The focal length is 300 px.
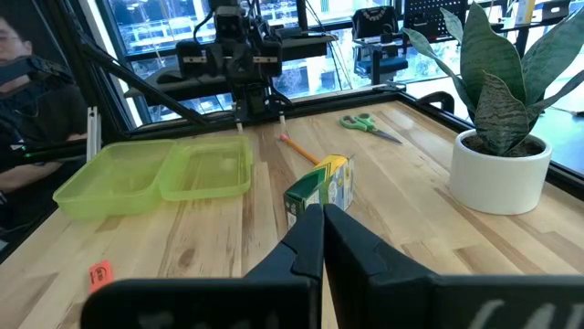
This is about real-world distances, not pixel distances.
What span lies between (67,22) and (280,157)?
1.702ft

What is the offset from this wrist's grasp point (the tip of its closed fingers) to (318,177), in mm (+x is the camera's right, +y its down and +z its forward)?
(12, -4, 218)

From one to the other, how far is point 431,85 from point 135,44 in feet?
11.604

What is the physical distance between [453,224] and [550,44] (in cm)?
20.4

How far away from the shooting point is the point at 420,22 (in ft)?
6.953

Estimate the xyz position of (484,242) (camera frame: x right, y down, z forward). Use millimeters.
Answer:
(200, 83, 312)

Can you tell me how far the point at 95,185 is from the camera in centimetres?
52.8

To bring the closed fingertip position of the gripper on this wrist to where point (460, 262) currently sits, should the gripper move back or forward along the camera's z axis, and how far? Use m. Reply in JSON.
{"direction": "forward", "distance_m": 0.183}

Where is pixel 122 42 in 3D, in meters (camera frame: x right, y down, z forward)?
(-2.055, -1.435, 3.419)

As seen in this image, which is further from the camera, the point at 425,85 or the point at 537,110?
the point at 425,85

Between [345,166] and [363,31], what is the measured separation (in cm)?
360.6

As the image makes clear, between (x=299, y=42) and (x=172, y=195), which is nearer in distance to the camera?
(x=172, y=195)

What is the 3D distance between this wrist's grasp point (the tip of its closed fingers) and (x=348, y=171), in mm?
267

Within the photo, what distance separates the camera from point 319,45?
107.4 centimetres

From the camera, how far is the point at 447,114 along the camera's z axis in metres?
0.614

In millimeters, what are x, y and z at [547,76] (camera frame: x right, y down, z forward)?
(251, -89, 292)

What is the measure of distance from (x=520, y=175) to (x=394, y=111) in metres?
0.407

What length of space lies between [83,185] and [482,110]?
605 mm

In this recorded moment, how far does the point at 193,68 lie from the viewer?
0.543 metres

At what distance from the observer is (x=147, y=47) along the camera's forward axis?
11.348ft

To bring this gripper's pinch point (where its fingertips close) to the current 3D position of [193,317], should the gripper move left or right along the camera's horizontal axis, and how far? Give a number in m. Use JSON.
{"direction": "left", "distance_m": 0.023}

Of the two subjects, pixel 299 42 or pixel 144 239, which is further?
pixel 299 42

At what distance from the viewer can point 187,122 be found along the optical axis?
0.775 meters

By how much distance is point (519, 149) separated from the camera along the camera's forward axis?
13.09 inches

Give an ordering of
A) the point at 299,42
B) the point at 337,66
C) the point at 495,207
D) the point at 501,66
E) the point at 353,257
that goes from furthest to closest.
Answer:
the point at 337,66
the point at 299,42
the point at 495,207
the point at 501,66
the point at 353,257

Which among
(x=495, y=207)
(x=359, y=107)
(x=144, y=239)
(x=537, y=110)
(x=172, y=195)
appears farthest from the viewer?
(x=359, y=107)

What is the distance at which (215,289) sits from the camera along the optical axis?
0.034 metres
